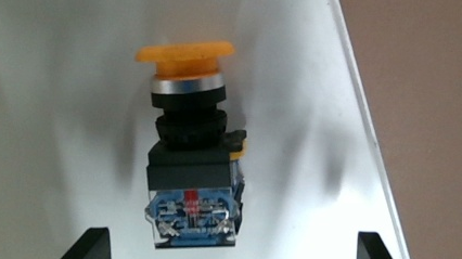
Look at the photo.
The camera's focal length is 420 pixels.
how far forward must the claw go to be level with the button at column 189, row 152
0.6 cm

What planar nudge makes the fingers point straight at the button at column 189, row 152?
Options: 1.9 cm to the left, then 3.4 cm up | 1.9 cm to the left, then 3.4 cm down
1.9 cm to the left, then 3.4 cm up

